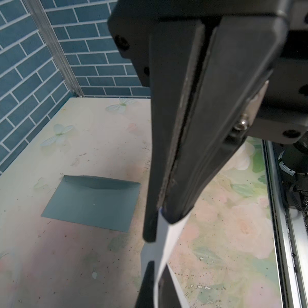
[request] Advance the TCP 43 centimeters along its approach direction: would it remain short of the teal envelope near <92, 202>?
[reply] No.
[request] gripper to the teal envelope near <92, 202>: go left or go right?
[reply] left
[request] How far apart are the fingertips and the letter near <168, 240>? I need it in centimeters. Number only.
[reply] 3.6
